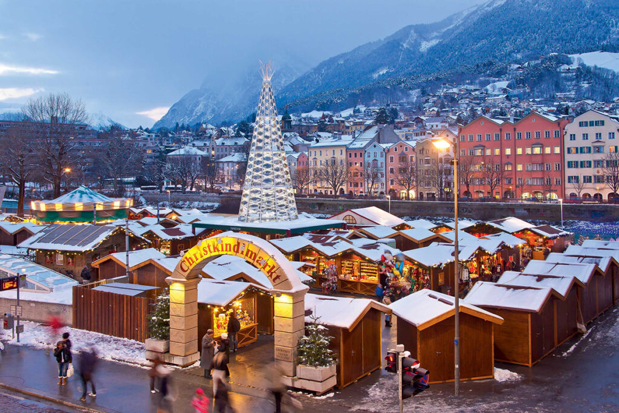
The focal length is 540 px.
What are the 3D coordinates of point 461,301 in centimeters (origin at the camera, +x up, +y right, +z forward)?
(-241, 387, 1380)

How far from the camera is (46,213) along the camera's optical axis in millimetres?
41031

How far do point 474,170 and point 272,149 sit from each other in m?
48.1

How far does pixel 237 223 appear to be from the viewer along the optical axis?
3716 cm

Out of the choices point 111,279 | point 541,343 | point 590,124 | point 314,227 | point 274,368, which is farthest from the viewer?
point 590,124

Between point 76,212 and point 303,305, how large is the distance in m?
33.5

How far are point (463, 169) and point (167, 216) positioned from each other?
43.3 metres

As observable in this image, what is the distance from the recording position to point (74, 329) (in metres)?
17.7

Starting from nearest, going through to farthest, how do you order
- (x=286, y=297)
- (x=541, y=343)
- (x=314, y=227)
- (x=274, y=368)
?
(x=274, y=368) < (x=286, y=297) < (x=541, y=343) < (x=314, y=227)

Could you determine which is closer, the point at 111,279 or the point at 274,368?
the point at 274,368

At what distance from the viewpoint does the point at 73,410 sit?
11.5 metres

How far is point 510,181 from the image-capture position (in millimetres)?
74500

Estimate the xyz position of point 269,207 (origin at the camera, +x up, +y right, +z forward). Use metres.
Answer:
(-0.08, -2.72, 36.69)

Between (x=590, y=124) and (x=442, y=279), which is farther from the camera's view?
(x=590, y=124)

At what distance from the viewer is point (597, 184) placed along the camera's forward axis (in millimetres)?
67375

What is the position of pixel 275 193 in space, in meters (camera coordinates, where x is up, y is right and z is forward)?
(0.86, -2.28, 36.81)

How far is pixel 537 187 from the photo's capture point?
237ft

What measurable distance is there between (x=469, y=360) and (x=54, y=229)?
2674 centimetres

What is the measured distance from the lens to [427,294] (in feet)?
49.6

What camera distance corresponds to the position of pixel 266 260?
12.7 meters

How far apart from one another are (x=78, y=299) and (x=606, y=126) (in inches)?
2651

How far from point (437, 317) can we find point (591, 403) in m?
3.55
